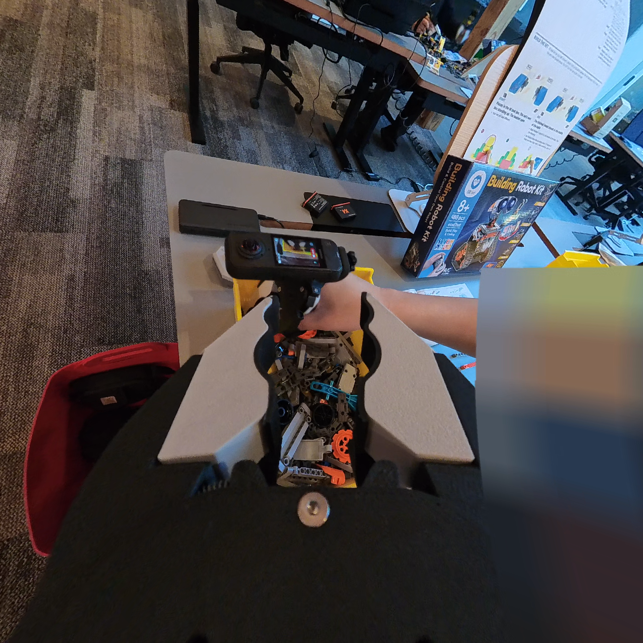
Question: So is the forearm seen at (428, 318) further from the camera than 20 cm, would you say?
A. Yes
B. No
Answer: A

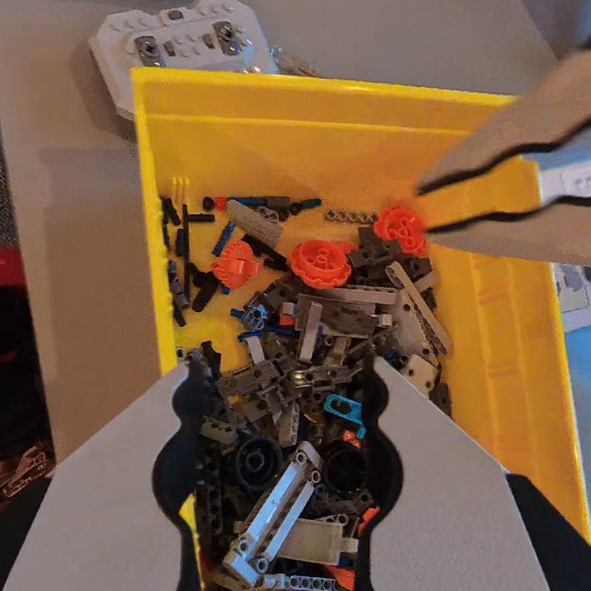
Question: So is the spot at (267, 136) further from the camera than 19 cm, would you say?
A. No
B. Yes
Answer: B

